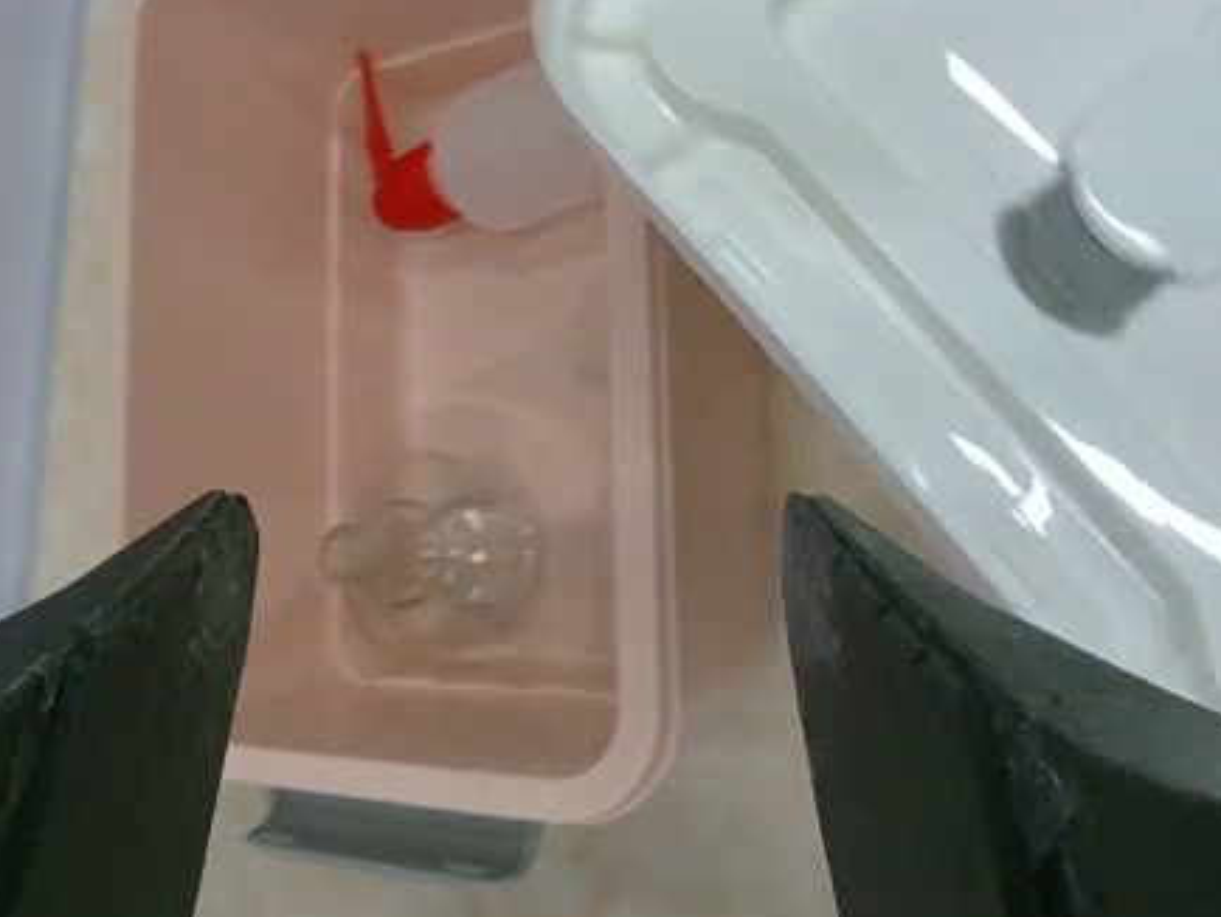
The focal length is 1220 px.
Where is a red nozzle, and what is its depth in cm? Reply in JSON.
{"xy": [386, 172], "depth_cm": 50.6}
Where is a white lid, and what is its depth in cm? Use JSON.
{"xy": [1216, 122], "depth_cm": 23.3}
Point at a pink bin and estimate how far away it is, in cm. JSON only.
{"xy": [198, 263], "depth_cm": 45.6}
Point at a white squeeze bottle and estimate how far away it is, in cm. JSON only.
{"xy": [530, 144], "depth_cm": 45.7}
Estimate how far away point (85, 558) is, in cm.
65.1
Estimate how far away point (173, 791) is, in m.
0.114
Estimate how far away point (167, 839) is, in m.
0.113
